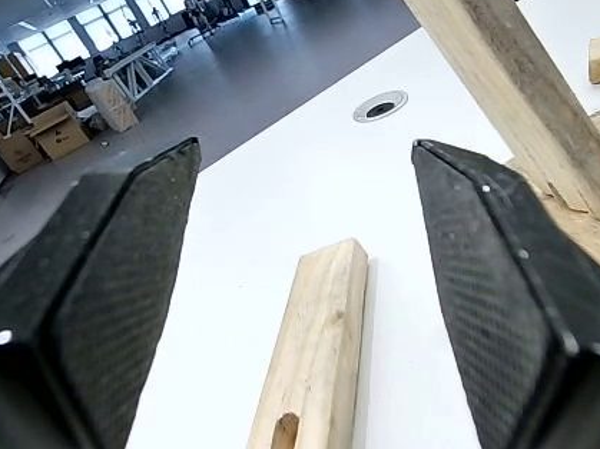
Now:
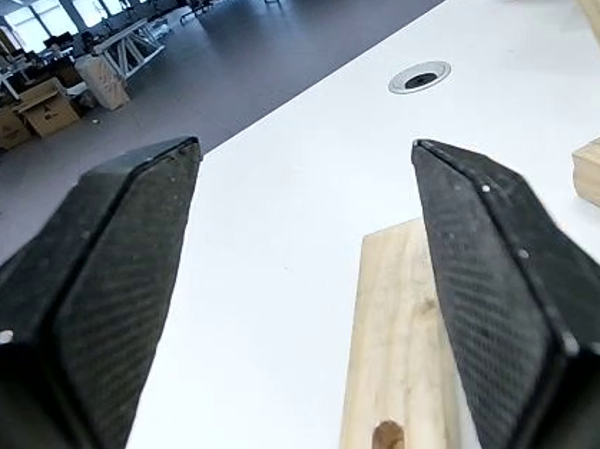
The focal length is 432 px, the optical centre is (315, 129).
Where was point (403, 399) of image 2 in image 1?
[303, 395]
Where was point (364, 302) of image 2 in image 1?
[289, 314]
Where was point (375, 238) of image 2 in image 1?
[310, 257]
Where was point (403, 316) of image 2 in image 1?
[316, 326]
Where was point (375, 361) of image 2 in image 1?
[289, 364]
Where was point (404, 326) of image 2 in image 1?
[316, 334]
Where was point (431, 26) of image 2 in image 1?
[403, 54]
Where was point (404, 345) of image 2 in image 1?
[313, 350]
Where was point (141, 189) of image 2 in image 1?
on the gripper
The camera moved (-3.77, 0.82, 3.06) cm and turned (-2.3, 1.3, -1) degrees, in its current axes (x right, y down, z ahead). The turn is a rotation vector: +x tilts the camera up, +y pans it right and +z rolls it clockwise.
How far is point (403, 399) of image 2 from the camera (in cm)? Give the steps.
In image 1: (303, 395)
Lens distortion: small
With the camera's turn undone = (303, 395) rotated by (2.3, -1.3, 1) degrees = (289, 372)
Parallax in x = 289 - 403 = -114 px
Pixels from centre = 289 - 315 = -26 px
Depth = (focal length * move right - pixels from centre * move ahead) / parallax = (432 * (-3.77) - (-26) * 3.06) / (-114) = (-1628.64 - (-79.56)) / (-114) = -1549.08 / (-114) = 13.6 cm
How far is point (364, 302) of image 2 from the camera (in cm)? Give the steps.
In image 1: (289, 314)
Lens distortion: small
With the camera's turn undone = (289, 314) rotated by (2.3, -1.3, 1) degrees = (277, 294)
Parallax in x = 277 - 364 = -87 px
Pixels from centre = 277 - 315 = -38 px
Depth = (focal length * move right - pixels from centre * move ahead) / parallax = (432 * (-3.77) - (-38) * 3.06) / (-87) = (-1628.64 - (-116.28)) / (-87) = -1512.36 / (-87) = 17.4 cm
